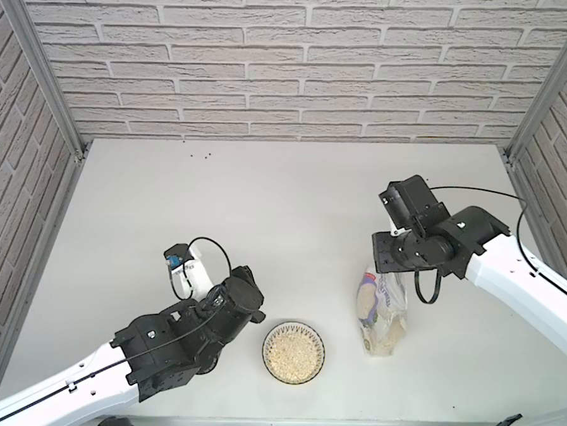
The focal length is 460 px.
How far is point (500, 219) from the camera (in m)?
0.562
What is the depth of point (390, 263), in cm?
72.4
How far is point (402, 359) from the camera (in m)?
0.877
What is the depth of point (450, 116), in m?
1.184
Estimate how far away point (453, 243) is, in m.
0.549
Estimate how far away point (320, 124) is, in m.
1.206
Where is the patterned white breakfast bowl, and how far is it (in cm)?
(293, 352), 82.7 cm
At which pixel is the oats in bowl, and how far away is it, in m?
(293, 354), 0.827 m
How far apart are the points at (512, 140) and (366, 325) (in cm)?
71.6
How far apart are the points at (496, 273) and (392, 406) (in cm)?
44.2
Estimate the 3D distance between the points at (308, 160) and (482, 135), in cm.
47.4
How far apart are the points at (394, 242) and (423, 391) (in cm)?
32.5
